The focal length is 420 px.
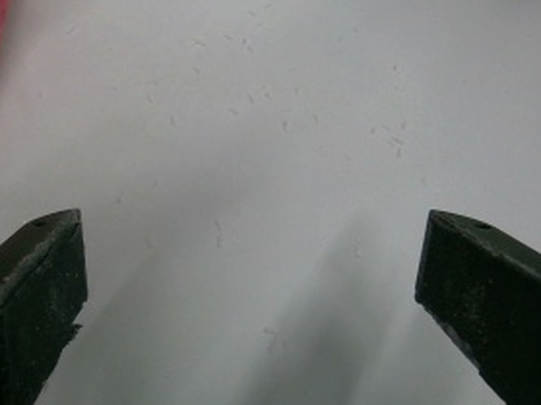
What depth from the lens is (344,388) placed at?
11.3 centimetres

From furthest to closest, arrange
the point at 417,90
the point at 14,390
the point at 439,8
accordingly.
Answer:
the point at 439,8, the point at 417,90, the point at 14,390

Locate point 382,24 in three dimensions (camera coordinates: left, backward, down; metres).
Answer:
(-0.052, -0.207, -0.084)

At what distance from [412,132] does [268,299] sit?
0.299ft

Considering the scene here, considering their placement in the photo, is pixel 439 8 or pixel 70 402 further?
pixel 439 8

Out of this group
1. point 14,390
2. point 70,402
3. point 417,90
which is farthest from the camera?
point 417,90

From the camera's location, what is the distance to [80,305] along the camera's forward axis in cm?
9.8

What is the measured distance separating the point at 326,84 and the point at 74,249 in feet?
0.411

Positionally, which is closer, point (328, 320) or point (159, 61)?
point (328, 320)

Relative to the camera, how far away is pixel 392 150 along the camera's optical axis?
16.1 centimetres

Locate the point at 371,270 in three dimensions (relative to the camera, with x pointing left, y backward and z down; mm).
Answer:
(-30, -132, 21)

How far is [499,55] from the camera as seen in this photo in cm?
21.2

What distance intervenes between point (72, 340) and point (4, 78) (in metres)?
0.101

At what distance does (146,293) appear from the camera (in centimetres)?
11.1

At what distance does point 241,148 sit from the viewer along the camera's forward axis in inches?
5.75

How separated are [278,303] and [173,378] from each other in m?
0.035

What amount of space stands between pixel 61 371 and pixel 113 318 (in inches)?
0.68

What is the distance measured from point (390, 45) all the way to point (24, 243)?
179 mm

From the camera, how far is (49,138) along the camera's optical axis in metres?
0.131

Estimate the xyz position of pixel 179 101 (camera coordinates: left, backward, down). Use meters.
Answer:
(0.034, -0.152, -0.037)

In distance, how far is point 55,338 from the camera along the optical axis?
7.3cm

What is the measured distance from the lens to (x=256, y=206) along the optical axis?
135 mm

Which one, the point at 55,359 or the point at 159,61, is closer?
the point at 55,359
